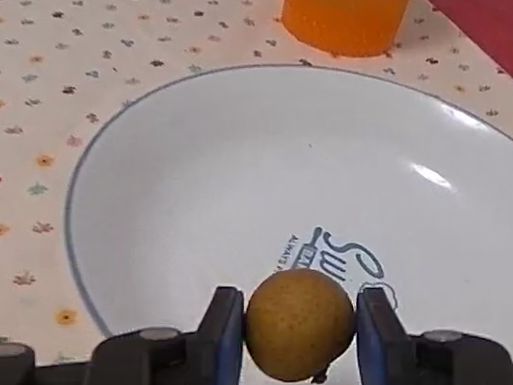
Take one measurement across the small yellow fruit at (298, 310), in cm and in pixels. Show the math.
Physical size ≈ 2.3 cm
Endpoints: (298, 269), (298, 380)
Apparent size = 380 − 269 = 111 px
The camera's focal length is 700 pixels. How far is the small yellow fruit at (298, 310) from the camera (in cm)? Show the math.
Distance from the camera = focal length × physical size ÷ apparent size = 700 × 2.3 ÷ 111 = 14.5 cm
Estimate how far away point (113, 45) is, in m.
0.376
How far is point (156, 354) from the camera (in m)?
0.102
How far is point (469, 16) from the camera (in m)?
0.523
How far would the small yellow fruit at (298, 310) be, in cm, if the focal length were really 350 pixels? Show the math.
Distance from the camera = focal length × physical size ÷ apparent size = 350 × 2.3 ÷ 111 = 7.3 cm
